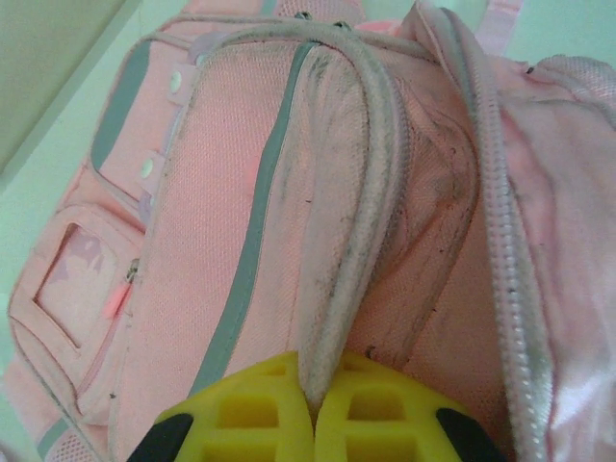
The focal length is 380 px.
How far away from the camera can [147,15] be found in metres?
0.372

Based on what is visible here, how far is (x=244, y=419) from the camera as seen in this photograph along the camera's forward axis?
0.071m

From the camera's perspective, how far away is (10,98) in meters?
0.373

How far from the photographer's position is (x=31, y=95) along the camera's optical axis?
386 mm

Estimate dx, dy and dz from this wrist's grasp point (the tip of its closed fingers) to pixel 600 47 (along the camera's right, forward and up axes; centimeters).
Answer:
(22.1, 19.2, 17.4)

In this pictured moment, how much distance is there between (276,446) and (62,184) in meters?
0.399

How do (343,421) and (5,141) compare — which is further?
(5,141)

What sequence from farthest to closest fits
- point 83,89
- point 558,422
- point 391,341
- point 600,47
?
point 83,89, point 600,47, point 391,341, point 558,422

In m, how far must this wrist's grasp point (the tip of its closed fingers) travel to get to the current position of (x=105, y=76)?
0.397

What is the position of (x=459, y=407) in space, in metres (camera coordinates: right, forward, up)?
(0.026, 0.064, -0.030)

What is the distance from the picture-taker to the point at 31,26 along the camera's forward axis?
35.2 centimetres

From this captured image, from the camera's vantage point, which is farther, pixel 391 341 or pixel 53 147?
pixel 53 147

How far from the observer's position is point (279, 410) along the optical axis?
65 millimetres

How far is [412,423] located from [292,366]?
0.093 feet

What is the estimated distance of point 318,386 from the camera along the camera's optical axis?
7.0 centimetres

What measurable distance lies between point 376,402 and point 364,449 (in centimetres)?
1.3

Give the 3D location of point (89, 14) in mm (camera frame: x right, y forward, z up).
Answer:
(-226, 385, 221)

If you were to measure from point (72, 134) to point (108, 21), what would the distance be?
127mm

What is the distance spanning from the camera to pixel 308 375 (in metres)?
0.072

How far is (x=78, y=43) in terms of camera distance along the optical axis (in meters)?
0.391

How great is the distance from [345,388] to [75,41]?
46.3 centimetres

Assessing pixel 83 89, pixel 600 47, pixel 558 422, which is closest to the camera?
pixel 558 422

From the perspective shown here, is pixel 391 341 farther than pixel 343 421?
Yes

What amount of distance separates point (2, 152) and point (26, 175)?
0.046 m

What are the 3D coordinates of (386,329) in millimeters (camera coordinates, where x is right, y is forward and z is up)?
(17, 82, -22)

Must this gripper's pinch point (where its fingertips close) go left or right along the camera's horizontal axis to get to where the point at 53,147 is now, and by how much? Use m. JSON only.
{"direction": "left", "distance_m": 0.259}

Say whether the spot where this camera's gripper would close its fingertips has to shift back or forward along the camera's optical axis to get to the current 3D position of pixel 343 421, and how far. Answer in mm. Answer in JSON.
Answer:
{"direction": "back", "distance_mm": 33}
